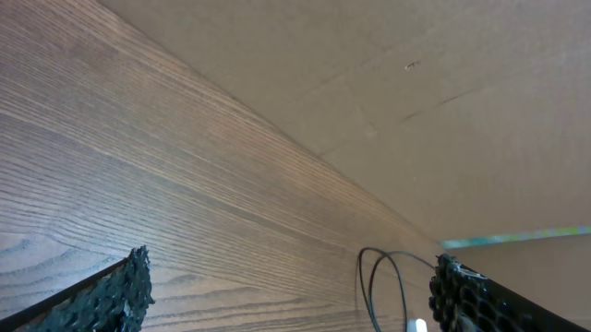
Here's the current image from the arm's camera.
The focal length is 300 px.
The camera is 12.0 inches above the table.
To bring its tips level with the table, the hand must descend 9.4 inches.
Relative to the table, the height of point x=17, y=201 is 0.0 inches.
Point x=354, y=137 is 3.4 inches above the table.
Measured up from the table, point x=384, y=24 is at 9.0 inches.
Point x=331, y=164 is 0.0 inches above the table.
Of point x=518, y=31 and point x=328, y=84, point x=518, y=31 is higher.
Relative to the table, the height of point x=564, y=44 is 15.0 inches.
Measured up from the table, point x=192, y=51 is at 0.9 inches.
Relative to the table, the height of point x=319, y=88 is 4.3 inches.
